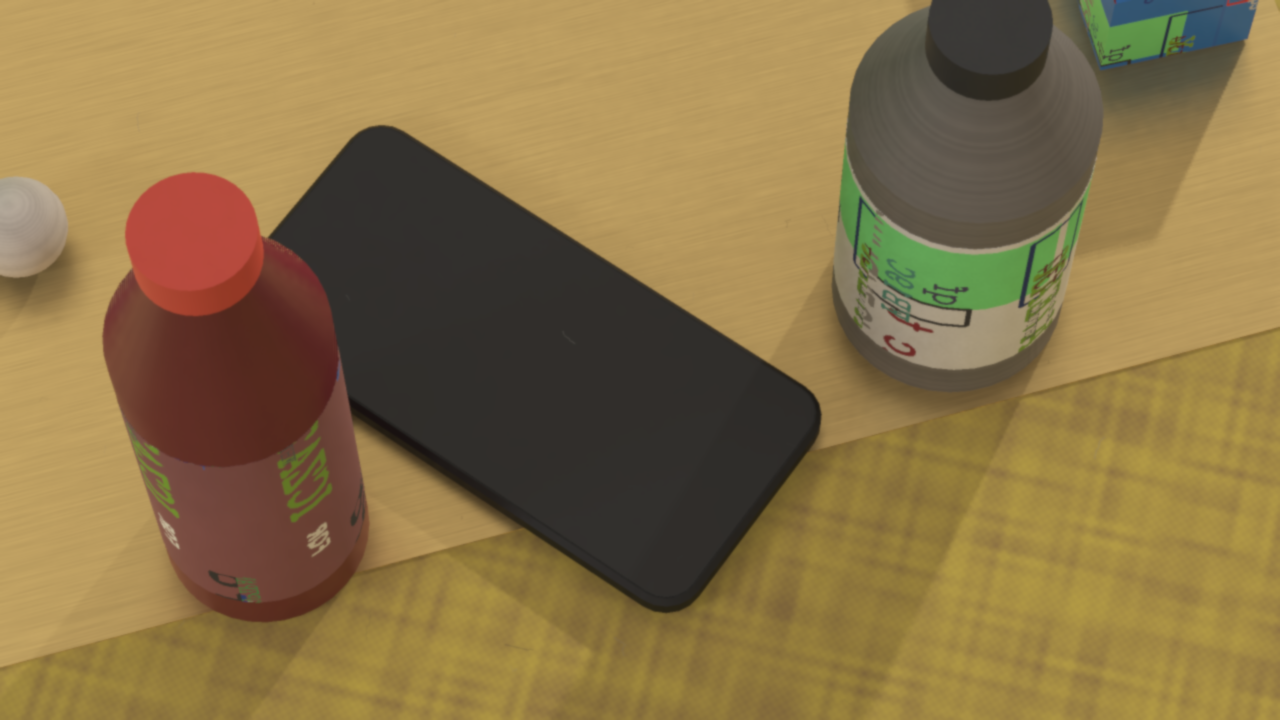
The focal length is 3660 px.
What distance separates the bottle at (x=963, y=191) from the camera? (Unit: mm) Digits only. 903
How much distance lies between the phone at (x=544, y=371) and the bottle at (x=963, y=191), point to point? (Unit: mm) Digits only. 147
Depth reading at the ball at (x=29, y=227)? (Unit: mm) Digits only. 994
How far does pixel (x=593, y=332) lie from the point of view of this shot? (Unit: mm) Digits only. 999
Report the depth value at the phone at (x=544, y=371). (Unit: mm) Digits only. 994
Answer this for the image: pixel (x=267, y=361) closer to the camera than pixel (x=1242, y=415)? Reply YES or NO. YES
